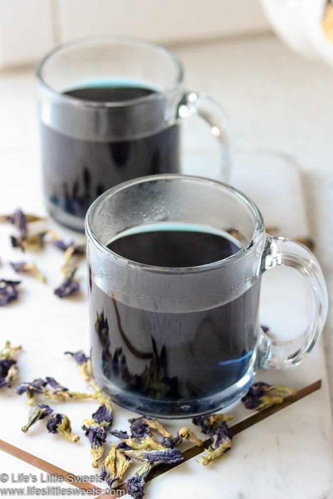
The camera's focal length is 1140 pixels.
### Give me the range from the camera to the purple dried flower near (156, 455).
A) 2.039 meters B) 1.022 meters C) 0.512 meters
C) 0.512 meters

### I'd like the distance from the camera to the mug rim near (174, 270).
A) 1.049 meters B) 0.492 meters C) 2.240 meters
B) 0.492 meters

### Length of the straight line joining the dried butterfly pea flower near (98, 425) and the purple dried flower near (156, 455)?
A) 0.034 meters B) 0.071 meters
A) 0.034 meters

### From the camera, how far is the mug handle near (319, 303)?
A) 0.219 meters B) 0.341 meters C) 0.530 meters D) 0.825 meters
C) 0.530 meters

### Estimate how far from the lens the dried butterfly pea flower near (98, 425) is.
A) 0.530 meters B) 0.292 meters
A) 0.530 meters

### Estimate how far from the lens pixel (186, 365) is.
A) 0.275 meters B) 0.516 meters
B) 0.516 meters

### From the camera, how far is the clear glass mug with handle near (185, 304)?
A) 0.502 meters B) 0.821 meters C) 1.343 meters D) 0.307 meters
A) 0.502 meters

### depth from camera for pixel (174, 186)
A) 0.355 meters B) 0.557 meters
B) 0.557 meters

